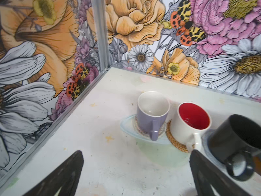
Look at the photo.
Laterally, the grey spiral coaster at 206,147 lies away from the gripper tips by 0.201 meters right.
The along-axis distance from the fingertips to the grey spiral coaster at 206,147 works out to 0.153 meters.
